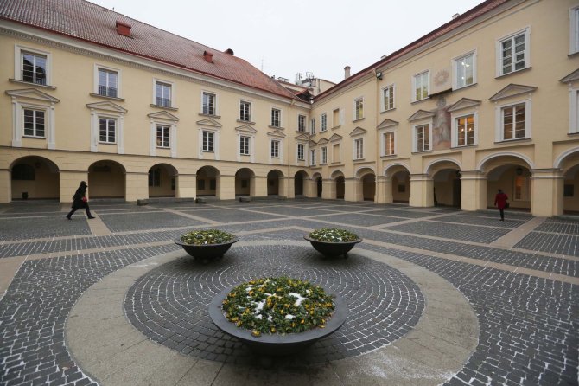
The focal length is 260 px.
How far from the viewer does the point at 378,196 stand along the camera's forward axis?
24.5m

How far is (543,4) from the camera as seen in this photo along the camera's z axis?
14.4m

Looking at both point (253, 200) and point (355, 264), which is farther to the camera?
point (253, 200)

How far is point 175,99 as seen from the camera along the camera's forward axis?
2383 centimetres

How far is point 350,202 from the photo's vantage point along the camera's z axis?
2644cm

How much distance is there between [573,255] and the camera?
700 cm

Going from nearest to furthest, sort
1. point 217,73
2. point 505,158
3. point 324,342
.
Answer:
point 324,342 < point 505,158 < point 217,73

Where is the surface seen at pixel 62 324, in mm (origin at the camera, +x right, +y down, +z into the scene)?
(-3062, 1767, 3566)

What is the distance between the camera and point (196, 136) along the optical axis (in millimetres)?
24953

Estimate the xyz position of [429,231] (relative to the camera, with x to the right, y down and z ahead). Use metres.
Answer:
(5.53, 1.52, 10.48)

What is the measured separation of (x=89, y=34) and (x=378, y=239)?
85.8 ft

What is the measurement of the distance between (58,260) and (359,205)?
20248mm

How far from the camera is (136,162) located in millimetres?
21984

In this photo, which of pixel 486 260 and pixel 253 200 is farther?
pixel 253 200

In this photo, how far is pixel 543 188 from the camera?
14.7 meters

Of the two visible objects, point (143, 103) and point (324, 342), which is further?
point (143, 103)

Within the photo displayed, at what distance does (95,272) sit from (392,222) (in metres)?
11.6

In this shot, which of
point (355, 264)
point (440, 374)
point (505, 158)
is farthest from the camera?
point (505, 158)

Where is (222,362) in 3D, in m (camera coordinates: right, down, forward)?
(-0.73, 1.83, 2.86)

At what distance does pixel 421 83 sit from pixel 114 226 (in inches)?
887

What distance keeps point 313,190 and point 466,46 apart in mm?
20133

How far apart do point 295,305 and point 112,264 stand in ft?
17.0

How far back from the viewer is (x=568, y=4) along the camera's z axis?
13641 millimetres
